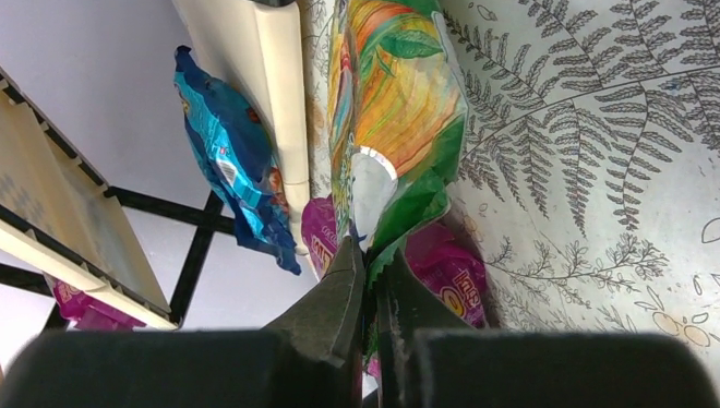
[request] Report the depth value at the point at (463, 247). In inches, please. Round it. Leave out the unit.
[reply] 11
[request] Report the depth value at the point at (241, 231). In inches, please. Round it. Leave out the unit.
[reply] 20
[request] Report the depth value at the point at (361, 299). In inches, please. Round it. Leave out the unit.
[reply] 4
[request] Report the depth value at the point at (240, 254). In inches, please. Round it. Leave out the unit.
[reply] 33
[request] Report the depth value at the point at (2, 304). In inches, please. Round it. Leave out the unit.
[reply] 27
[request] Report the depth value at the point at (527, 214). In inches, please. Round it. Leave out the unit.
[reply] 8
